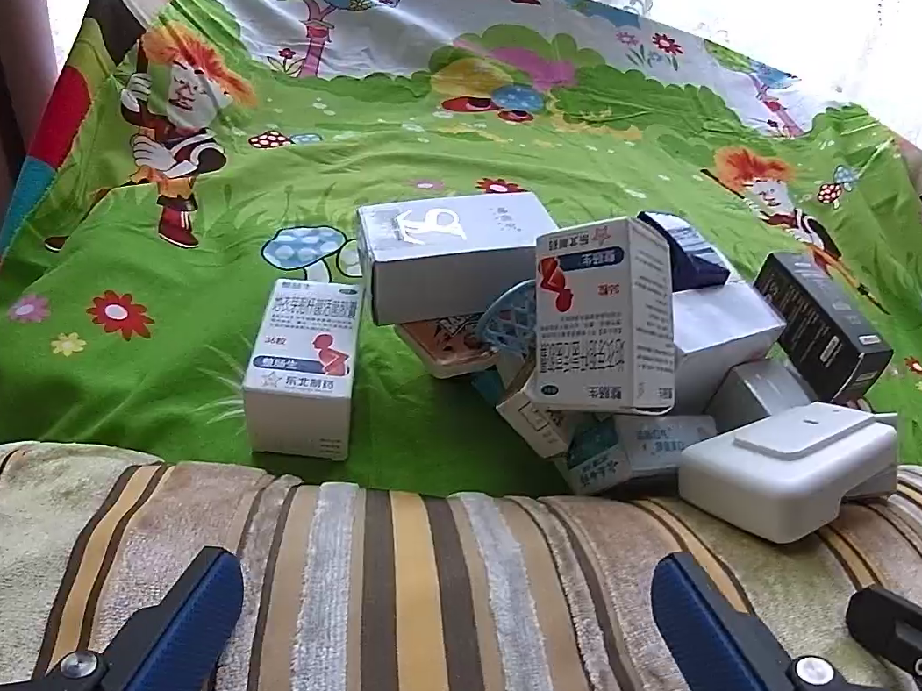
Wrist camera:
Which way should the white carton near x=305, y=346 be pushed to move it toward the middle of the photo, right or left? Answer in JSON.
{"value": "right"}
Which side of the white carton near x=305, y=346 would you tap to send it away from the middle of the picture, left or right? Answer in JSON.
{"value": "right"}
